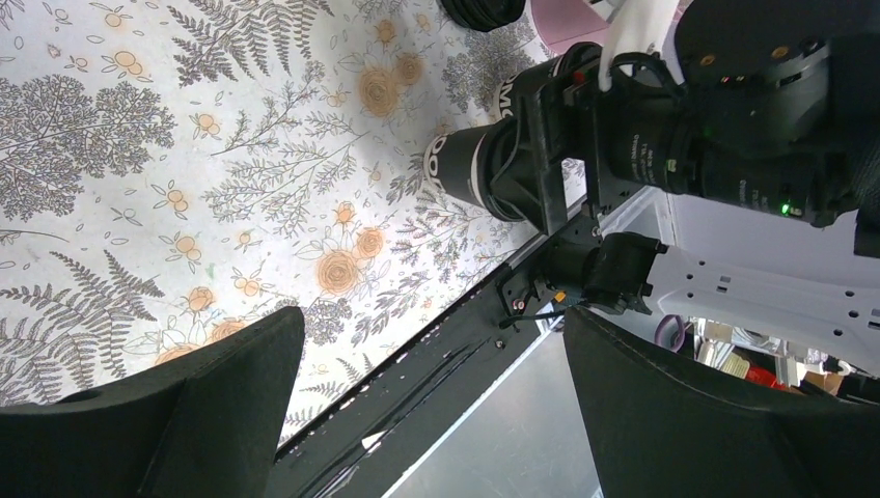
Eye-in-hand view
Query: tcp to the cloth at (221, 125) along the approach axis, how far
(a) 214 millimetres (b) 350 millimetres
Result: a
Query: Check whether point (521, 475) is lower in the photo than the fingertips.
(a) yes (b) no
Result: a
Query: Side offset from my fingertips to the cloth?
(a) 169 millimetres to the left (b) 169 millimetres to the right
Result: a
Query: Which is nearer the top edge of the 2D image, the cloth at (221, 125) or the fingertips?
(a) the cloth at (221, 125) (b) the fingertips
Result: a
